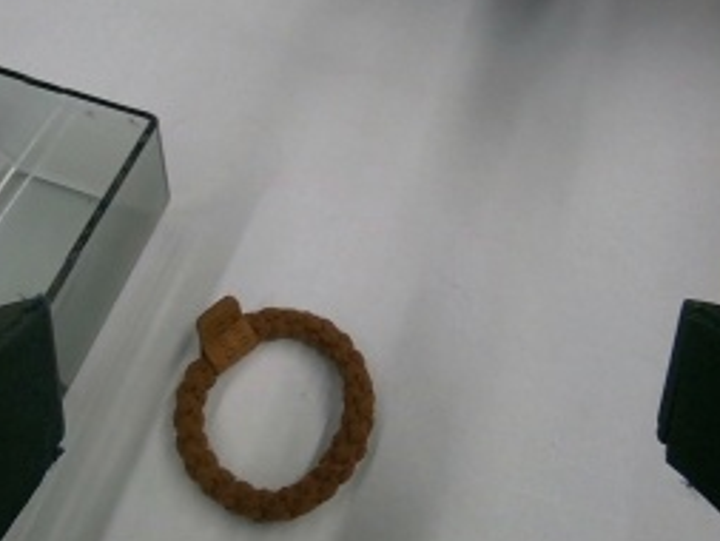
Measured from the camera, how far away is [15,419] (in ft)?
0.231

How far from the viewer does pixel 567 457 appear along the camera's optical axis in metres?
0.166

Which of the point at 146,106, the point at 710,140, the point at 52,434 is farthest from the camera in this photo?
the point at 710,140

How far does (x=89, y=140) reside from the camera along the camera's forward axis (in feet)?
0.515

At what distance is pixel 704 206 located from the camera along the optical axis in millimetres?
215

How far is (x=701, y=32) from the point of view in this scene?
0.258m

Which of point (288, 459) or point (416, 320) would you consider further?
point (416, 320)

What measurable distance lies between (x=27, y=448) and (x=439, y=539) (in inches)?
4.27

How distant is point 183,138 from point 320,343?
85 mm

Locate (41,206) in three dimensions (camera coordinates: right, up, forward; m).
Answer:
(-0.095, 0.019, 0.176)

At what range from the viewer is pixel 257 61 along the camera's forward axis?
0.716 ft

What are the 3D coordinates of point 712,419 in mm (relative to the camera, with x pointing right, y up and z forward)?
(44, -19, 81)

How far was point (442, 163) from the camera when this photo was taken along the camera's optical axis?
0.208 meters

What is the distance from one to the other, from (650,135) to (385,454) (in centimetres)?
15.1

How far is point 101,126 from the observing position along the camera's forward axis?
0.494ft

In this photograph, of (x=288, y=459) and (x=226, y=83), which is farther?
(x=226, y=83)

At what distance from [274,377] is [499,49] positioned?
0.503ft

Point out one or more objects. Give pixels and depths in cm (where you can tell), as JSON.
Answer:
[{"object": "ring", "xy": [271, 411]}, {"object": "white desk", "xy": [499, 152], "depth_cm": 21.4}]
